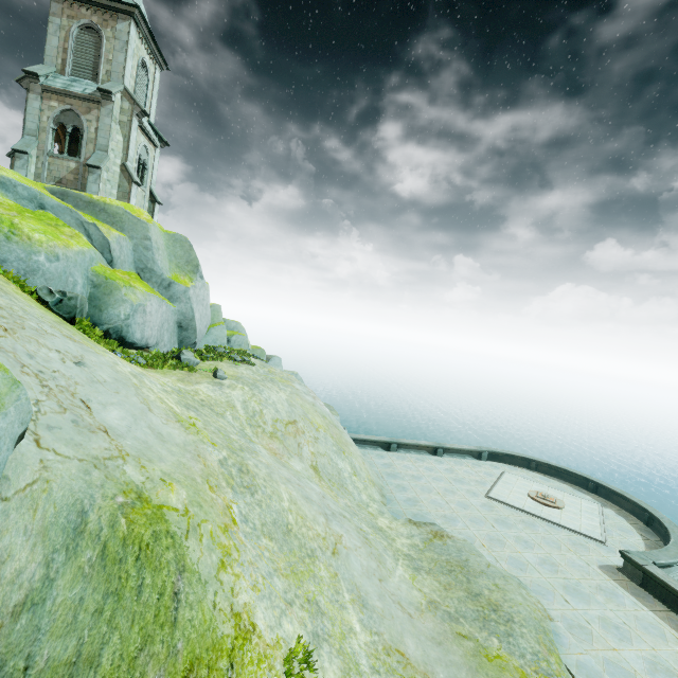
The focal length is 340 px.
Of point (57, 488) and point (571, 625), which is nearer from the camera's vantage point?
point (57, 488)

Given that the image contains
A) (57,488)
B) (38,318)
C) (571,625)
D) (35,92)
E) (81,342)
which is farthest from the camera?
(35,92)

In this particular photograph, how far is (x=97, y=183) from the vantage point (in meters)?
21.8

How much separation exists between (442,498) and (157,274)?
19.9m

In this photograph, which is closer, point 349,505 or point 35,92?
point 349,505

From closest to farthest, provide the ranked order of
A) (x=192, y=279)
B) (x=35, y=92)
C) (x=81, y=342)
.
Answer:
(x=81, y=342) < (x=192, y=279) < (x=35, y=92)

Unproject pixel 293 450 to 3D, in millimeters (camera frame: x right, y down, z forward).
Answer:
(-1991, 4943, 14992)

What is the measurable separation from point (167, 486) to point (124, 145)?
83.9 ft

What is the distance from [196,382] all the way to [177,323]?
238 inches

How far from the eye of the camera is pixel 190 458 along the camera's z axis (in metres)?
7.94

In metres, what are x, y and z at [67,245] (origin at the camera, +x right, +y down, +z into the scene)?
(-10.45, -3.60, 13.03)

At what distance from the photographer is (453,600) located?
10977mm

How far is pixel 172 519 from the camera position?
19.6ft

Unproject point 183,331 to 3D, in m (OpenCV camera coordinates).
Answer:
(-8.91, -0.46, 19.47)

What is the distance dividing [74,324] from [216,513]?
26.3 ft

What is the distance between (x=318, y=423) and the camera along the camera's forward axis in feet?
60.2

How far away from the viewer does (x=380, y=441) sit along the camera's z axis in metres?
24.9

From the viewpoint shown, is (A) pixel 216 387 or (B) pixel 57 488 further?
(A) pixel 216 387

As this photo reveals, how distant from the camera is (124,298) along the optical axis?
46.6 feet

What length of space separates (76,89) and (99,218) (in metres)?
11.7

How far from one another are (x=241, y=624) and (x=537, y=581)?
1282 centimetres

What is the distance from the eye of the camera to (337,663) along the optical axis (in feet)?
23.5

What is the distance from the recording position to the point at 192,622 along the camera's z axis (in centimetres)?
546
